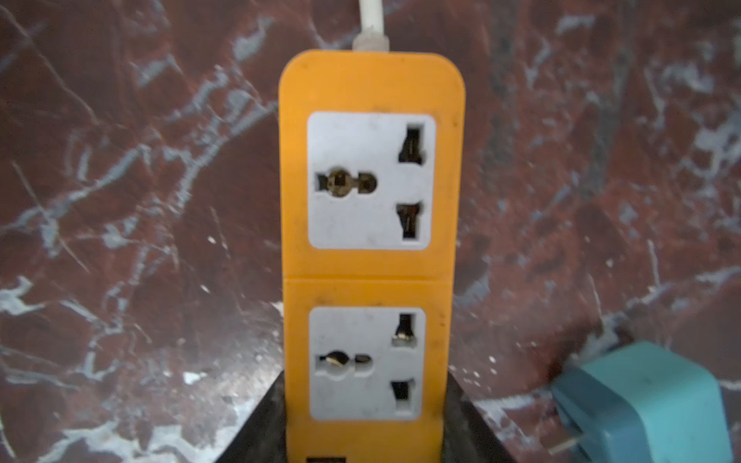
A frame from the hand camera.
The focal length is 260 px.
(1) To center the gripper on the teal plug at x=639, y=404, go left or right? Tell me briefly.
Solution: The teal plug at x=639, y=404 lies to the gripper's right.
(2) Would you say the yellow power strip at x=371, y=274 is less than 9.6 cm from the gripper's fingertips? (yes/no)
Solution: Yes.
